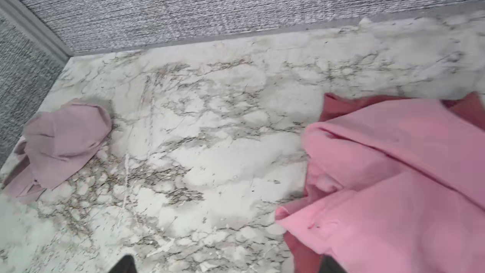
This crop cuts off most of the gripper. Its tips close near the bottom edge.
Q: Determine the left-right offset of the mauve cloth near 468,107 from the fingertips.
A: 26.1 cm right.
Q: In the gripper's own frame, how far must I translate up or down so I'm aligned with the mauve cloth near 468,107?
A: 2.3 cm down.
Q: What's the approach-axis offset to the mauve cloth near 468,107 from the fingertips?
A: 19.0 cm.
